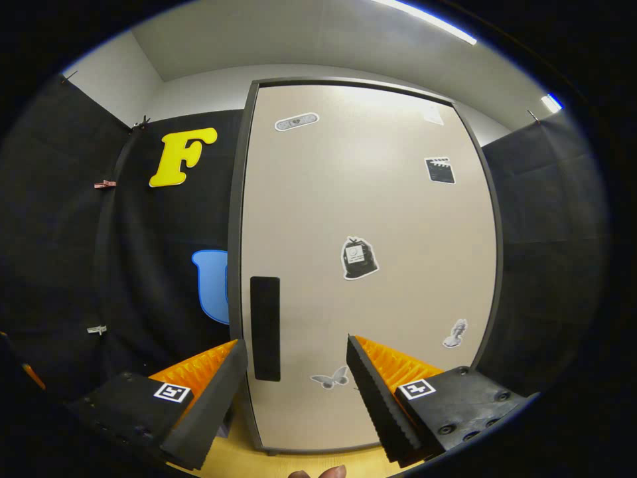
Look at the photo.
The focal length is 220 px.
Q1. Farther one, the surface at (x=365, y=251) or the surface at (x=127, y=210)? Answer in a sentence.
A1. As for the surface at (x=365, y=251) and the surface at (x=127, y=210), the farther away is the surface at (x=127, y=210).

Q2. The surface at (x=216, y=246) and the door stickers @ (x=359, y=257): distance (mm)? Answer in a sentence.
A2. Measured in 3D, the distance from the surface at (x=216, y=246) to the door stickers @ (x=359, y=257) is 497 millimeters.

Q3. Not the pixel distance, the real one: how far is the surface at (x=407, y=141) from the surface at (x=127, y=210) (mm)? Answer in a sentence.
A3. distance from the surface at (x=407, y=141) to the surface at (x=127, y=210) is roughly 904 millimeters

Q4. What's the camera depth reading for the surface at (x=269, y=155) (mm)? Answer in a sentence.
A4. The surface at (x=269, y=155) has a depth from the camera of 231 millimeters.

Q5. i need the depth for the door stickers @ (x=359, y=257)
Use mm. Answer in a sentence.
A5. From the lens, the door stickers @ (x=359, y=257) is about 218 millimeters away.

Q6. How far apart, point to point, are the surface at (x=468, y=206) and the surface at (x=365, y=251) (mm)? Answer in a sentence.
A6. From the surface at (x=468, y=206) to the surface at (x=365, y=251) it is 161 millimeters.

